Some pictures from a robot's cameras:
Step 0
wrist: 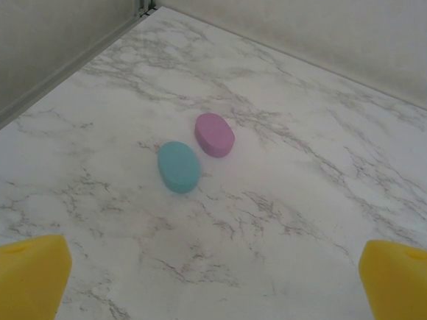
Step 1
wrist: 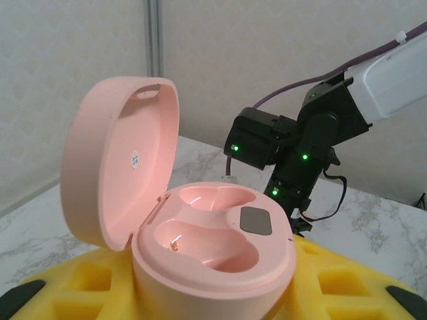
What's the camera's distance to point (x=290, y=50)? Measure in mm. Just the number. 643
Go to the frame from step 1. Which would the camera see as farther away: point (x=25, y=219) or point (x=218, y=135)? point (x=218, y=135)
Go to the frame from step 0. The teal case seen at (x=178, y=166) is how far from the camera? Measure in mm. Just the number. 309
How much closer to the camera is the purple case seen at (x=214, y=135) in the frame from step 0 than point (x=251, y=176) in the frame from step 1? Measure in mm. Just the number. 312
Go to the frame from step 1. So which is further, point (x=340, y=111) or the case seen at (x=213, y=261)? point (x=340, y=111)
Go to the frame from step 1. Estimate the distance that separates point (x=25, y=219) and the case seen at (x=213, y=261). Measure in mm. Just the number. 542
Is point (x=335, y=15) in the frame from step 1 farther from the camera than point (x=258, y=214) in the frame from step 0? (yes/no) Yes
